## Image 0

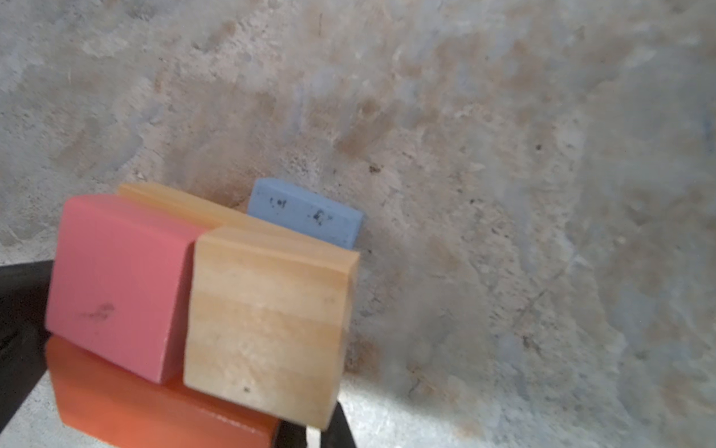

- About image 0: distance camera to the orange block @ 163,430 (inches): 3.6
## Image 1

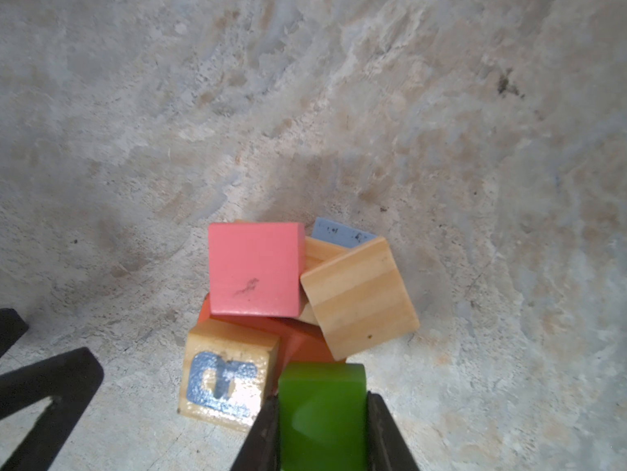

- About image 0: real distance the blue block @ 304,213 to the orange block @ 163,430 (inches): 2.4
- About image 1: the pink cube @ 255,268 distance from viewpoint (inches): 3.6
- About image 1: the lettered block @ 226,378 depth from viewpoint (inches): 3.7
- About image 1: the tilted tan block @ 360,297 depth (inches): 3.4
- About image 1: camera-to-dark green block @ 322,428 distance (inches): 3.2
